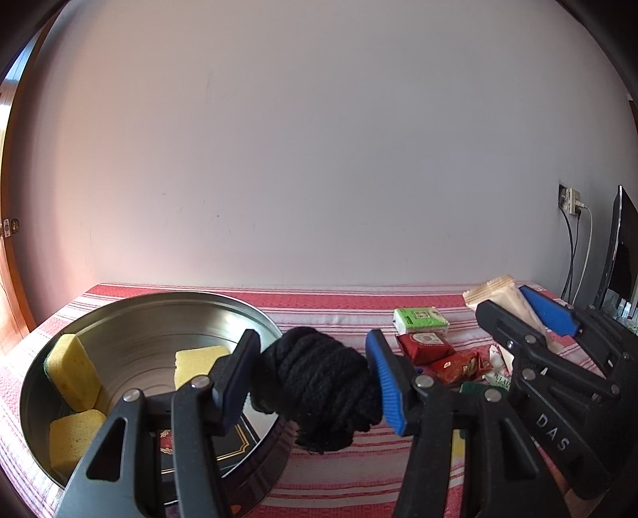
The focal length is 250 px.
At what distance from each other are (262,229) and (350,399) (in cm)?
37.5

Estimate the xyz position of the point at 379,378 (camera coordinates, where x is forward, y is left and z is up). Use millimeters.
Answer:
(93, -28, -44)

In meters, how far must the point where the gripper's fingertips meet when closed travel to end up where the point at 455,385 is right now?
0.172

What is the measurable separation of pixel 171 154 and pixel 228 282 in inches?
10.91

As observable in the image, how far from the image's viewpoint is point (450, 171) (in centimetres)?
39.2

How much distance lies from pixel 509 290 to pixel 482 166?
0.422m

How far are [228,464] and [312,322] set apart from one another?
25.2 cm

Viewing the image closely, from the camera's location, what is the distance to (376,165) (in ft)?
1.275

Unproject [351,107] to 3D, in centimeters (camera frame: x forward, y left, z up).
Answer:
(34.9, -6.8, 28.4)

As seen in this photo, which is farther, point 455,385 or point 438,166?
point 438,166

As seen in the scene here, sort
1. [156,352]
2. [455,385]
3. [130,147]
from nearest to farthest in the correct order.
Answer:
1. [455,385]
2. [156,352]
3. [130,147]

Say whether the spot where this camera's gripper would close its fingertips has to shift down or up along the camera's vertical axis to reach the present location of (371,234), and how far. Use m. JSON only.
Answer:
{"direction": "up", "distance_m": 0.105}

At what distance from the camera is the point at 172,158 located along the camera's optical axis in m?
0.364

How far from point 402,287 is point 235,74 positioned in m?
0.518

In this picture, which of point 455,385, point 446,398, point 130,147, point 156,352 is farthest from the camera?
point 130,147

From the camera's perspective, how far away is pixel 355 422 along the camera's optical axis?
8.3cm

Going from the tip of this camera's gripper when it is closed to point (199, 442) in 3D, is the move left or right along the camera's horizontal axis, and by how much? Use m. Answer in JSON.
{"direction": "left", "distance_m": 0.029}

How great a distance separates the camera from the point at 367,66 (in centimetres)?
31.6

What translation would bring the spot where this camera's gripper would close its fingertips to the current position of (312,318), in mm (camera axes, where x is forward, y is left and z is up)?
(222, 0, -32)

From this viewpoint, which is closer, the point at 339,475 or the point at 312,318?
the point at 339,475

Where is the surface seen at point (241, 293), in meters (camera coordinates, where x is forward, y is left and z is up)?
(0.428, 0.127, -0.037)

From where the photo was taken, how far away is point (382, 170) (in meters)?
0.392

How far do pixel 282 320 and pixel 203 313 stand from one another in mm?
116

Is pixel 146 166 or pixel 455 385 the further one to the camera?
pixel 146 166

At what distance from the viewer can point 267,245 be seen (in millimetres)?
436

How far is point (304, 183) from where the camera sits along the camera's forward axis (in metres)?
0.397

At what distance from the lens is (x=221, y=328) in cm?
27.3
